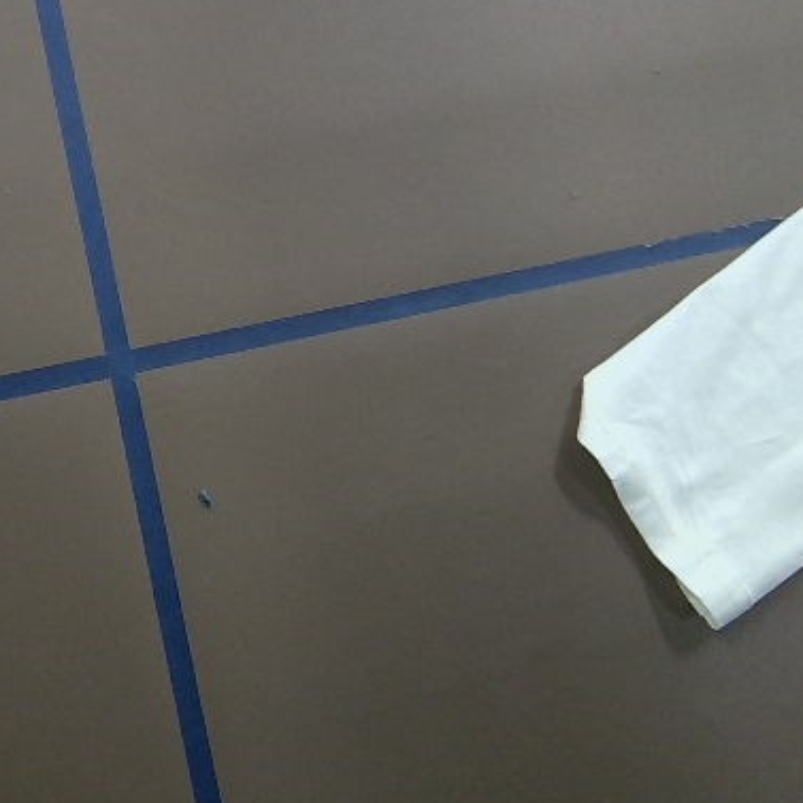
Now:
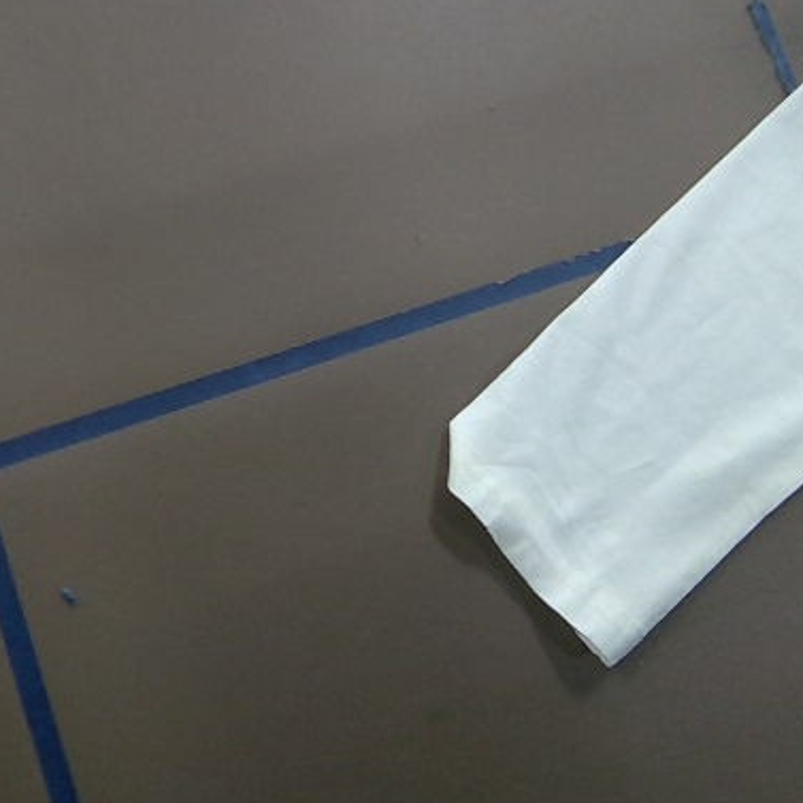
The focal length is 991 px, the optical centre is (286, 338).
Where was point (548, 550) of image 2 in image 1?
[667, 510]
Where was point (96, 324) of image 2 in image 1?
[254, 242]
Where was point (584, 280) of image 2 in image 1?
[730, 252]
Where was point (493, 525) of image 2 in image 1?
[618, 479]
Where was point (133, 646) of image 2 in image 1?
[260, 552]
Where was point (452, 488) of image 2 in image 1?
[582, 440]
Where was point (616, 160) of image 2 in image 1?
[776, 137]
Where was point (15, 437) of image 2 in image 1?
[169, 342]
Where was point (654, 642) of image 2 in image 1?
[759, 611]
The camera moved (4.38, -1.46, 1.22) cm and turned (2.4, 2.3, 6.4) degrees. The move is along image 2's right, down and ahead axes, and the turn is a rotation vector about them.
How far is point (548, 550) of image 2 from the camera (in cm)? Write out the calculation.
Same point in image 1: (667, 510)
Lens distortion: small
Corrected for the turn = (667, 510) rotated by (-2.4, -2.3, -6.4) degrees = (643, 509)
Shift in x = 643 - 548 = 95 px
Pixels from centre = 643 - 286 = 357 px
Depth = (focal length * move right - pixels from centre * move ahead) / shift = (991 * 4.38 - 357 * 1.22) / 95 = (4340.58 - 435.54) / 95 = 3905.04 / 95 = 41.1 cm
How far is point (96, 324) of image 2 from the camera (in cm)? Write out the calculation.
Same point in image 1: (254, 242)
Lens distortion: small
Corrected for the turn = (254, 242) rotated by (-2.4, -2.3, -6.4) degrees = (206, 290)
Shift in x = 206 - 96 = 110 px
Pixels from centre = 206 - 286 = -80 px
Depth = (focal length * move right - pixels from centre * move ahead) / shift = (991 * 4.38 - (-80) * 1.22) / 110 = (4340.58 - (-97.6)) / 110 = 4438.18 / 110 = 40.3 cm
